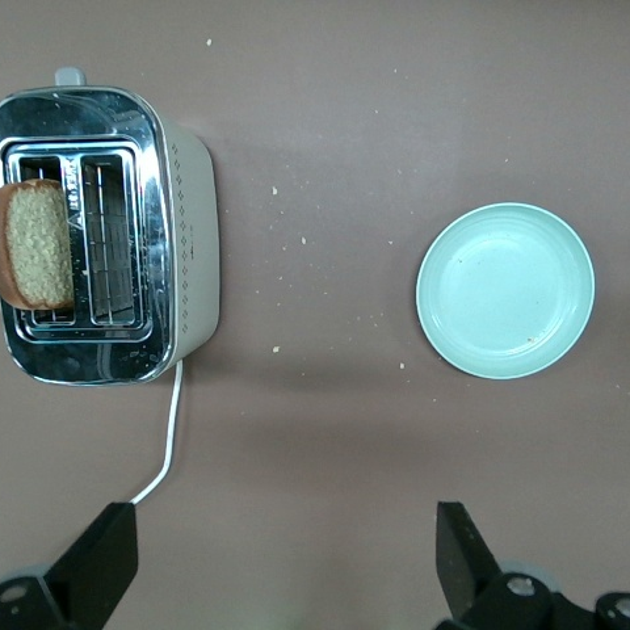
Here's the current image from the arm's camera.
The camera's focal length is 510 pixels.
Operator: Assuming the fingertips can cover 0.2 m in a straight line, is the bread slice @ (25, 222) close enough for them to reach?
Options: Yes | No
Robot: No
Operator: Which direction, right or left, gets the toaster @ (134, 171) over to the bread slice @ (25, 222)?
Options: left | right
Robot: left
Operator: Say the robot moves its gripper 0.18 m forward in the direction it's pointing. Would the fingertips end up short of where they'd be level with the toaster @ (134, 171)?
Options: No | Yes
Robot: Yes
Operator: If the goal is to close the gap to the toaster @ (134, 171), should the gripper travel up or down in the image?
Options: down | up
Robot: up
